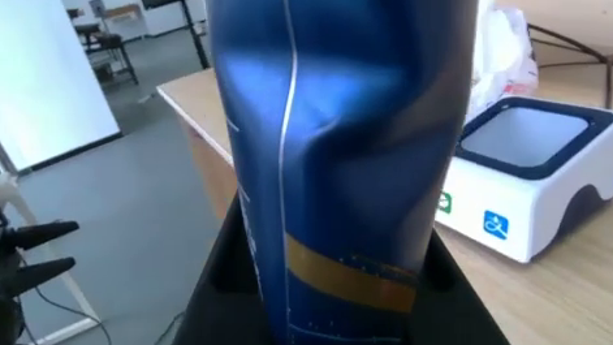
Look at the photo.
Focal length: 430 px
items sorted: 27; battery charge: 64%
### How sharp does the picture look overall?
Somewhat soft and blurry

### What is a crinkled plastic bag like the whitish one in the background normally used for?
It is normally used for carrying or storing items.

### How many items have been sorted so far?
27 items

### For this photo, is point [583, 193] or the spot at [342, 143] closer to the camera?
The spot at [342, 143] is the nearer one.

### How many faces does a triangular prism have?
Five faces

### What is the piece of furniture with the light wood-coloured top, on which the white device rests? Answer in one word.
Table

